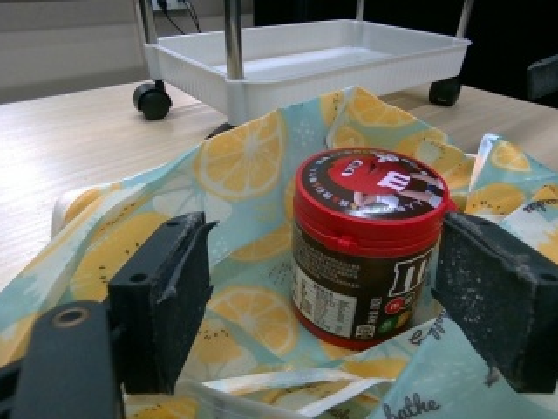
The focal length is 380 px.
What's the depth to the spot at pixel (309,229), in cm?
15.3 centimeters

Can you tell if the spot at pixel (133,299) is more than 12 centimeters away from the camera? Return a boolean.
false

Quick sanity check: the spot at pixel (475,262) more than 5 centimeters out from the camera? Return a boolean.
true

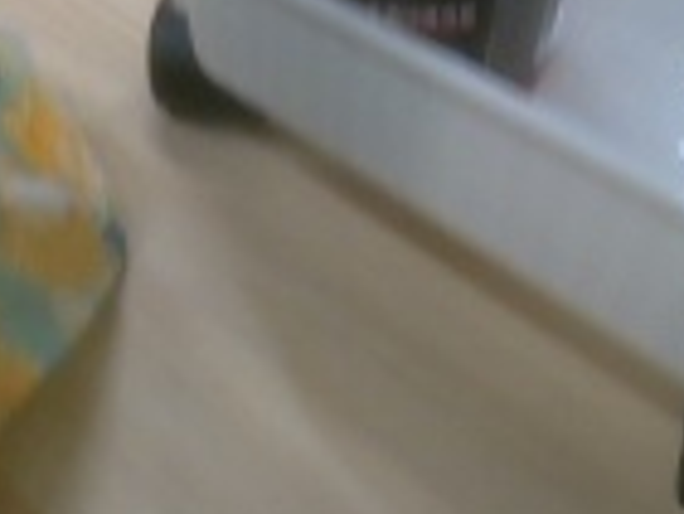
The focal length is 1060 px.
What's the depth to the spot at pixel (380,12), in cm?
19.8 centimeters

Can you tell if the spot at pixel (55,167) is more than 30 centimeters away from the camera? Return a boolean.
false

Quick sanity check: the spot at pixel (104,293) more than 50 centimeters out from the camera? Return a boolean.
false

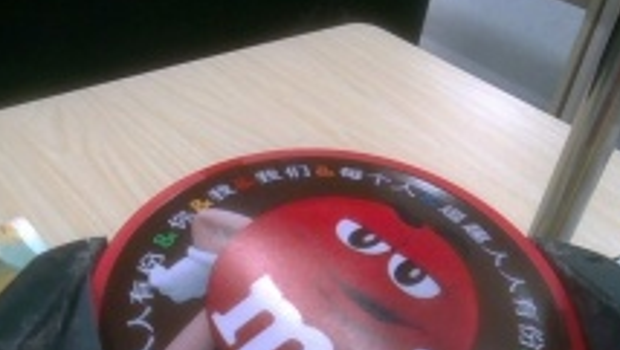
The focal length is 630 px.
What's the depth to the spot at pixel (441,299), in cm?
8.5 centimeters

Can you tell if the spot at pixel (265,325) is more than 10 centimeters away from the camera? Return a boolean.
false

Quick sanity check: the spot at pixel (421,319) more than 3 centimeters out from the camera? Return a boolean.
true

